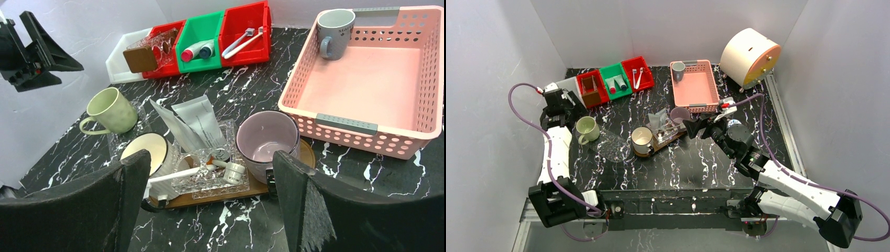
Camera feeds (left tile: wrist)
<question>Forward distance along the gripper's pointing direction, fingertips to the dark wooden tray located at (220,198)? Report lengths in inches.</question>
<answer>2.8</answer>
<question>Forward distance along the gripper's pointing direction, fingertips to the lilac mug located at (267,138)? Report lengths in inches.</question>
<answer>5.8</answer>
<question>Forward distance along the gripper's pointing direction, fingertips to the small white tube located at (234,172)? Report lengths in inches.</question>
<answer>2.2</answer>
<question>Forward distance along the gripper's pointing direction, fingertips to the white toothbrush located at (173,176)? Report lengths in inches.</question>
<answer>2.8</answer>
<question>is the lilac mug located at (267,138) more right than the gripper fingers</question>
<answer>Yep.</answer>
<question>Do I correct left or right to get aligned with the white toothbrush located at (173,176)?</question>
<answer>left</answer>
